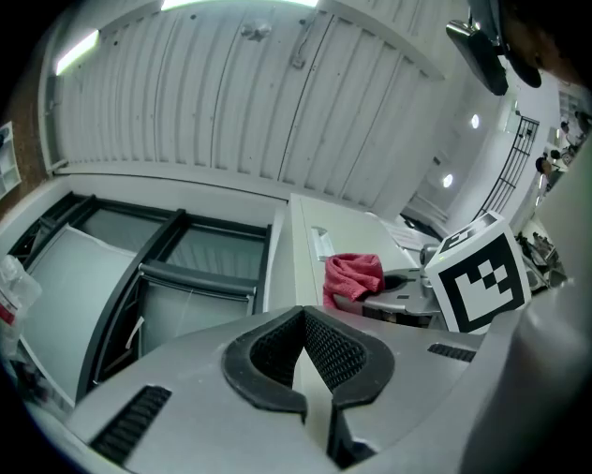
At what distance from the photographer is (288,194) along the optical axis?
1.350 metres

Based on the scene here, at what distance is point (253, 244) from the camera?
1.393 meters

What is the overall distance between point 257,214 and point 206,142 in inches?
35.26

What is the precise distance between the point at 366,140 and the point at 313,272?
1.579m

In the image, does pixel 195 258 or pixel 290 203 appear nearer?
pixel 290 203

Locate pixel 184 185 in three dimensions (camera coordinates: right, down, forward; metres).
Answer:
(-1.067, -0.496, 1.110)

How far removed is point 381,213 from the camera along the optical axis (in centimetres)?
153.3

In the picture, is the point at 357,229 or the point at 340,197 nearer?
the point at 357,229

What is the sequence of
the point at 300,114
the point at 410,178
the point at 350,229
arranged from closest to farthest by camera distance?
the point at 350,229
the point at 300,114
the point at 410,178

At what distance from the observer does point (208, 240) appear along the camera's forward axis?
1.272 metres

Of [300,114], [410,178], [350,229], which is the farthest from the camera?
[410,178]

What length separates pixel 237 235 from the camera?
142.3cm

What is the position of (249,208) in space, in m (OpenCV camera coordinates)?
(-0.444, -0.274, 1.311)

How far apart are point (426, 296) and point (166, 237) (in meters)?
1.580

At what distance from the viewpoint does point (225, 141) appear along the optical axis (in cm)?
114.6

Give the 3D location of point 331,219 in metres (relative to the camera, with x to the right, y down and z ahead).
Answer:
(0.097, -0.048, 0.384)

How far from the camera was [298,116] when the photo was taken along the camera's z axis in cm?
105.0

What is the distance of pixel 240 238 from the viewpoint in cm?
140.6

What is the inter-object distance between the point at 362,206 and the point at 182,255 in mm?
2017

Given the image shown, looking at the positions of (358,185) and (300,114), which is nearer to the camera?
(300,114)

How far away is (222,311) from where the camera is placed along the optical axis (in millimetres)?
771

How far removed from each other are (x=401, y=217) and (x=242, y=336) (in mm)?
3048

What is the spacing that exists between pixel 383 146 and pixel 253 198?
57.43 inches
